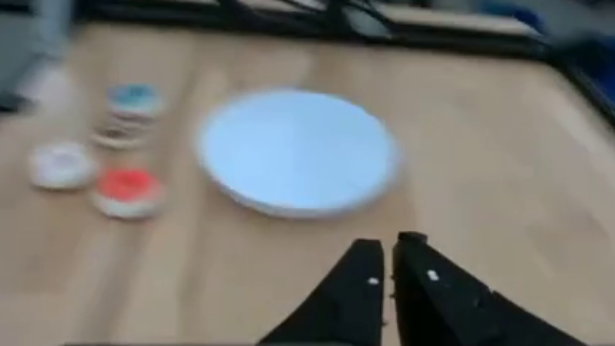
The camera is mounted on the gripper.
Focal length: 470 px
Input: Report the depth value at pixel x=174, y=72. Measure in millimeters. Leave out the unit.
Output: 600
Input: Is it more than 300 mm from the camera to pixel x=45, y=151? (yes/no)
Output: Yes
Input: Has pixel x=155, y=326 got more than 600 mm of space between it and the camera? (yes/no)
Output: No
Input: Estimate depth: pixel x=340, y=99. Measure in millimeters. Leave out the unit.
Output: 562
